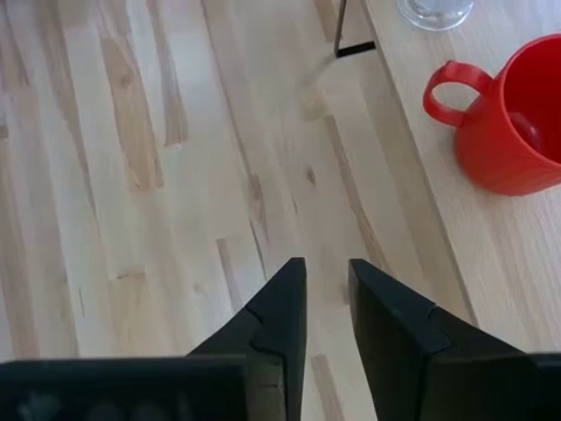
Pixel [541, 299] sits 10.8 inches from the camera.
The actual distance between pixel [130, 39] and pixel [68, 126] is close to 5.5 inches.
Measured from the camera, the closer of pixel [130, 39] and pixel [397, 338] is pixel [397, 338].
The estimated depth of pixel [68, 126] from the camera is 19.2 inches.
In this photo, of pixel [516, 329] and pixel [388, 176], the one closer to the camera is pixel [516, 329].
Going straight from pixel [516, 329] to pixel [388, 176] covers 8.9 inches.
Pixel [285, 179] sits 18.1 inches from the camera.
